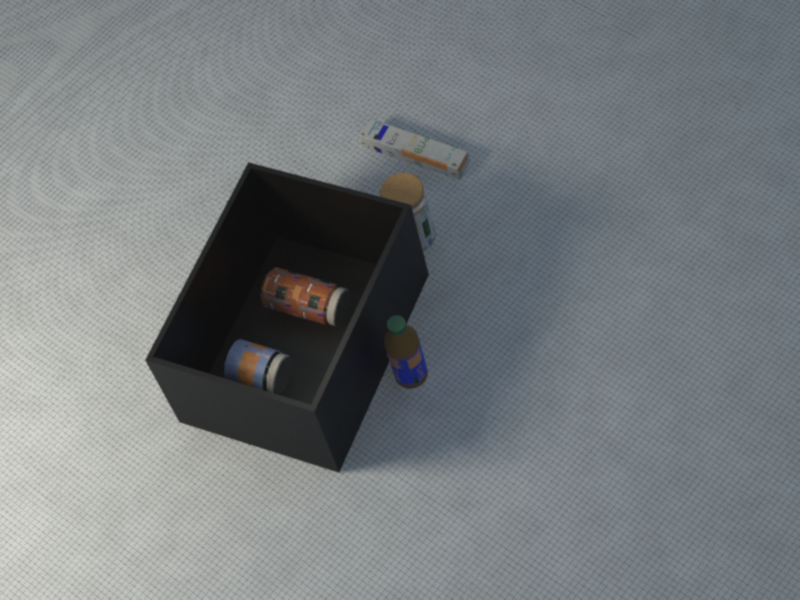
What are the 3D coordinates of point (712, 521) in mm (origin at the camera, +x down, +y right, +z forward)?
(347, 490, 2870)

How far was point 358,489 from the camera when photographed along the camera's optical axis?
2990mm

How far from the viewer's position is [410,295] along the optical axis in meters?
3.116

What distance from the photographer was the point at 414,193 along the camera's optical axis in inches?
121.80

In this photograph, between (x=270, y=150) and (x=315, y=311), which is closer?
(x=315, y=311)

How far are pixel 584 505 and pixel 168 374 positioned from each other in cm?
69.7

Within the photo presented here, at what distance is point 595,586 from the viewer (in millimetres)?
2844

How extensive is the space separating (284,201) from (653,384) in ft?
2.296

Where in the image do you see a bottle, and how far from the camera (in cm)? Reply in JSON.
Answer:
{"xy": [405, 353], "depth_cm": 297.0}

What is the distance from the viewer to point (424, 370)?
3.053m

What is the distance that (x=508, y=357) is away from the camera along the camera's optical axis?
121.03 inches

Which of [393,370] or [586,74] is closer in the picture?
[393,370]

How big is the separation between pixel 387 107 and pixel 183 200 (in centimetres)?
41.3

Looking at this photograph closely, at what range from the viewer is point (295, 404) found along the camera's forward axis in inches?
111.64

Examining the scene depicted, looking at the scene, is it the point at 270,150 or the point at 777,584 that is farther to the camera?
the point at 270,150

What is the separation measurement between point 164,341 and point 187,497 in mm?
275

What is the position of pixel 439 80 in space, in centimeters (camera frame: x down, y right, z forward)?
(-40.7, 7.3, 339.6)

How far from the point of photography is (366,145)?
333.1cm
